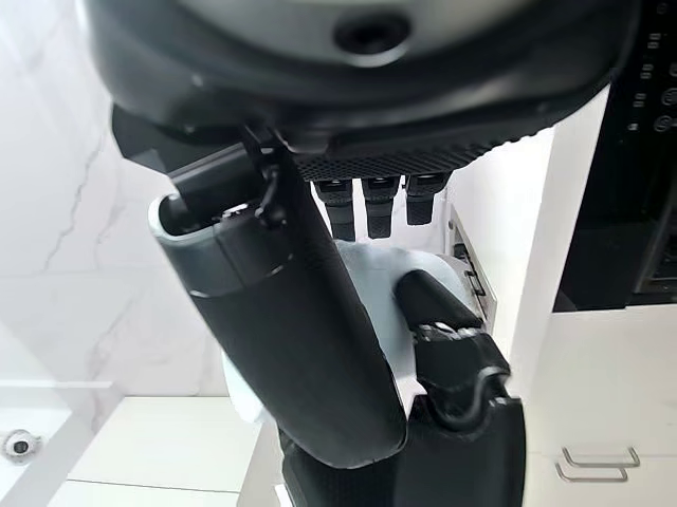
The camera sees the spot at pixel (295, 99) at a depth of 49 millimeters.
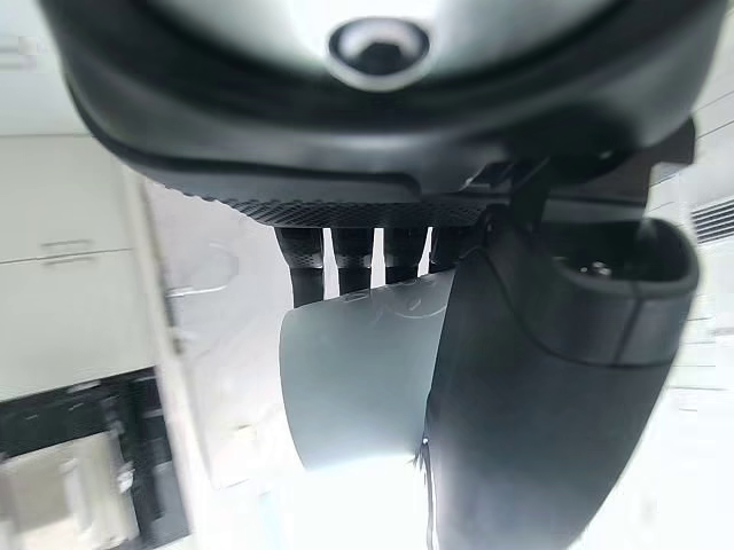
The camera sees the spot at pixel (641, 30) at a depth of 46 millimeters.
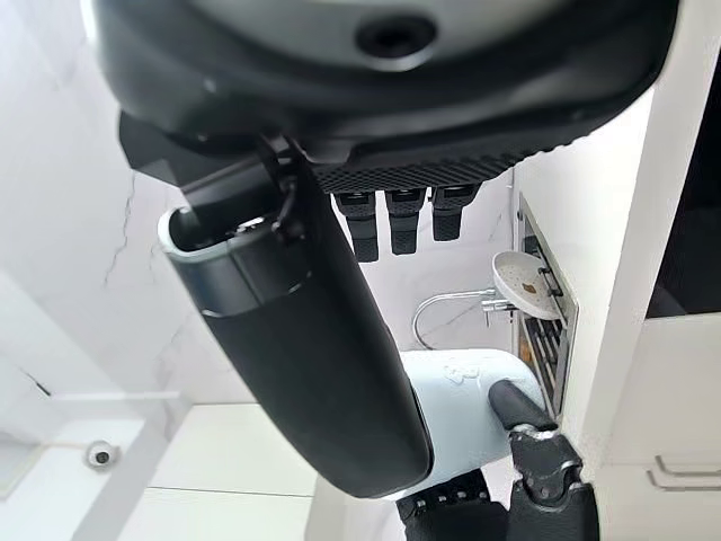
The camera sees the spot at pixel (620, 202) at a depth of 297 millimeters.
